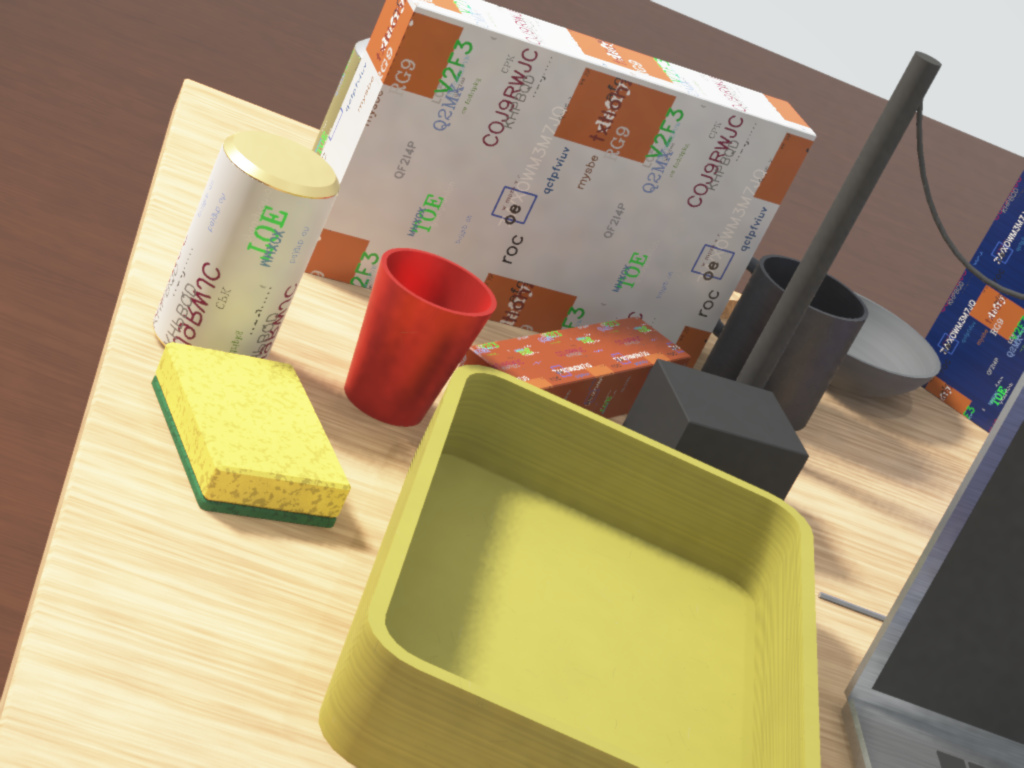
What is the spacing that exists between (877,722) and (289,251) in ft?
1.30

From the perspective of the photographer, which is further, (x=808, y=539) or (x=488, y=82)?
(x=488, y=82)

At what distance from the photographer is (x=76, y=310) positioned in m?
2.90

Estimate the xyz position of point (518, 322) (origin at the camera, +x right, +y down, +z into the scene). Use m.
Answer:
(0.004, -0.040, 1.351)

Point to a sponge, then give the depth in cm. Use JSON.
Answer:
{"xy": [249, 437], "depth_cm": 103.3}

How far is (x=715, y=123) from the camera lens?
4.293 feet

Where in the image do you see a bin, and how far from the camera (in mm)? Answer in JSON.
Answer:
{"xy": [576, 603], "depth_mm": 1078}

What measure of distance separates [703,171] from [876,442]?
249mm

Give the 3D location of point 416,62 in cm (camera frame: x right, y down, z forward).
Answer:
(-5.7, -19.1, 123.1)

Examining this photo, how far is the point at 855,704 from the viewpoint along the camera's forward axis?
1.09 meters

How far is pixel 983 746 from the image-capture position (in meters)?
1.11

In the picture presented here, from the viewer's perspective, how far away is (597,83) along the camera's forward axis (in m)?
1.27

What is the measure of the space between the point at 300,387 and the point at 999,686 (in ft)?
1.32

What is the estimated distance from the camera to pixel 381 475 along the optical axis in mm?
1113

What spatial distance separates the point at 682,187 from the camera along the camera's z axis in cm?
132.8

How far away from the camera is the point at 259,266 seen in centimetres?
109.6

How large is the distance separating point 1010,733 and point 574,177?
1.428 ft

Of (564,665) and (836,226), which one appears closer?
(564,665)

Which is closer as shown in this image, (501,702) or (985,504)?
(501,702)
